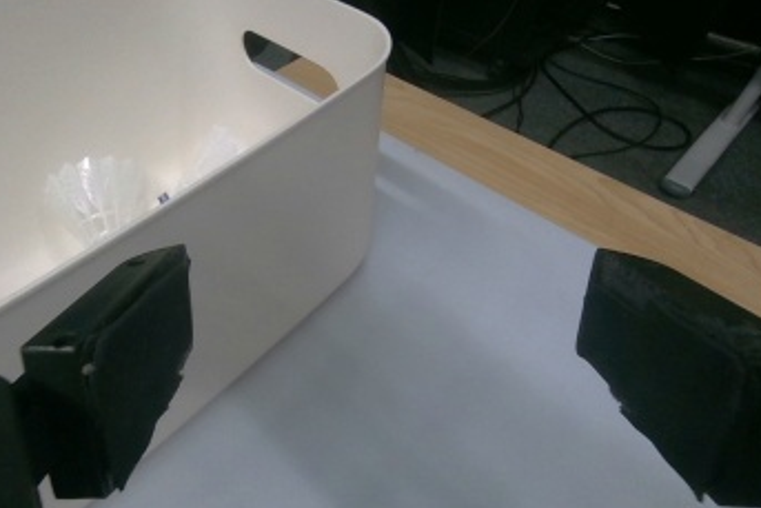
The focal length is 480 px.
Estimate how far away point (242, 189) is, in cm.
16.5
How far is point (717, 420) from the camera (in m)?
0.064
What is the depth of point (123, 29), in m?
0.284
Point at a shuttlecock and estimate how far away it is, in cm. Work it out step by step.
Location: (96, 189)
Opposite edges: (59, 214), (142, 172)
Size in pixels = √((142 − 59)² + (214 − 172)²) = 93 px
Physical size ≈ 5.5 cm
Distance from the camera = focal length × physical size ÷ size in pixels = 480 × 5.5 ÷ 93 = 28.4 cm
